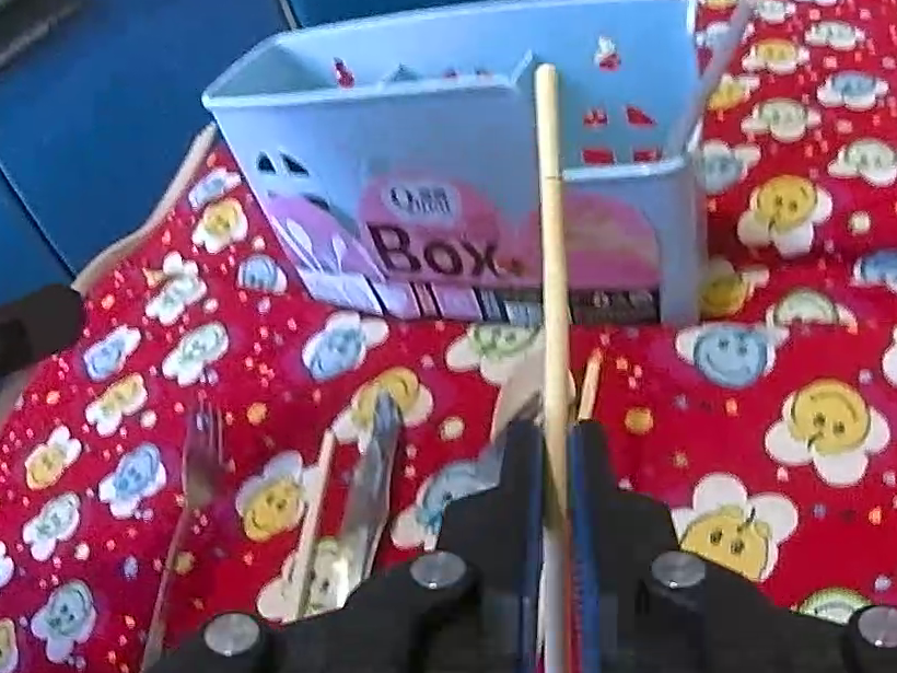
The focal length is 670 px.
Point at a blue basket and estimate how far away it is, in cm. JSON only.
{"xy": [380, 140], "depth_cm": 22.0}
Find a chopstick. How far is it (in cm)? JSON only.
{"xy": [325, 451], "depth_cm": 23.3}
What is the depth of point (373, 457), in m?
0.228
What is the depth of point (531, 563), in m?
0.080
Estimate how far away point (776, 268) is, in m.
0.278
